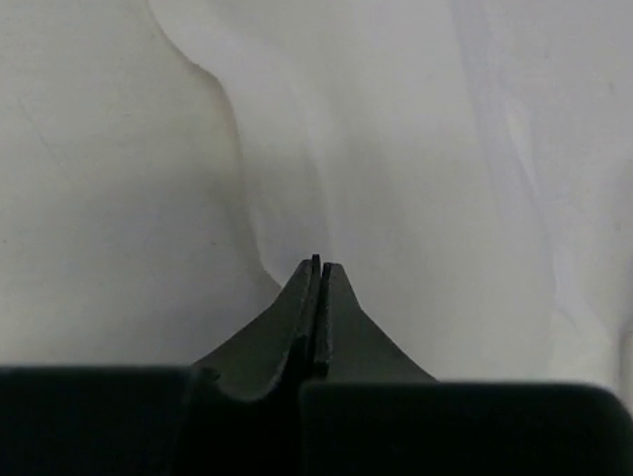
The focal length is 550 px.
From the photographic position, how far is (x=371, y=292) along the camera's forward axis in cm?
19.5

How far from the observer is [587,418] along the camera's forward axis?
0.03 metres

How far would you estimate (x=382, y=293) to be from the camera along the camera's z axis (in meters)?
0.20

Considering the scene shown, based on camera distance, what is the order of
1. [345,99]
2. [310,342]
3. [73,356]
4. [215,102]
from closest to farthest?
[310,342], [73,356], [215,102], [345,99]

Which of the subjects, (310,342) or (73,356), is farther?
(73,356)

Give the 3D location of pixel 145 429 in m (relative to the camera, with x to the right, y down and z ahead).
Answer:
(-0.010, 0.011, 0.033)

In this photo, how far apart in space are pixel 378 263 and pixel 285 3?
0.10 m

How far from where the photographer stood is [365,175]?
195 mm

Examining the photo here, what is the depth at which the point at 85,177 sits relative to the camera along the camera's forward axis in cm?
15.3

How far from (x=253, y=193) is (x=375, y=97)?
0.06 metres

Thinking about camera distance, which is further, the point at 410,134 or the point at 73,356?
the point at 410,134

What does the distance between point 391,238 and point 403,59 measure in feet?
0.23

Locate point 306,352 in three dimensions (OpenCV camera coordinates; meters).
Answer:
(-0.002, 0.018, 0.087)

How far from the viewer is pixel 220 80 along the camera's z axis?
171 mm

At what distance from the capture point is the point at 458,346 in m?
0.21

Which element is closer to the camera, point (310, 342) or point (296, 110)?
point (310, 342)

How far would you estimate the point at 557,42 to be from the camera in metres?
0.26

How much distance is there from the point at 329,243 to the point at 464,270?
0.06m

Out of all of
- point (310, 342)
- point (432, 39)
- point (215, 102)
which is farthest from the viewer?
point (432, 39)

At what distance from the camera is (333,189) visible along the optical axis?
18.9cm

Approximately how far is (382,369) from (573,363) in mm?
209

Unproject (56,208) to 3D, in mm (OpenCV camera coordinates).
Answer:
(-70, -8, 149)

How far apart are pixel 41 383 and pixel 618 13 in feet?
1.12
